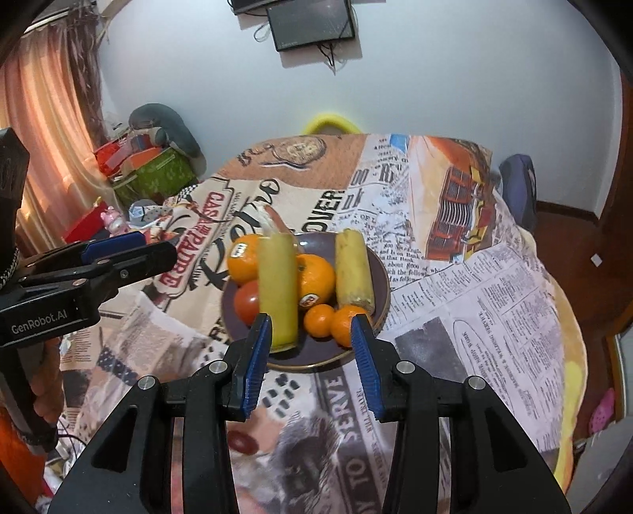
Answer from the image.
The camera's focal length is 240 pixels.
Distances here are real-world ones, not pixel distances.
est. distance the point at column 492, row 298 to the point at column 333, row 290 - 18.9 cm
distance the point at column 129, row 132 to the point at column 491, row 159 - 211.1 cm
the point at column 491, row 159 z distance from camera - 48.2 cm
the point at column 333, row 290 z distance from camera - 25.1 cm
camera depth of the point at column 129, row 132 - 126.4 cm
the point at column 413, row 144 distance from lens - 46.1 cm
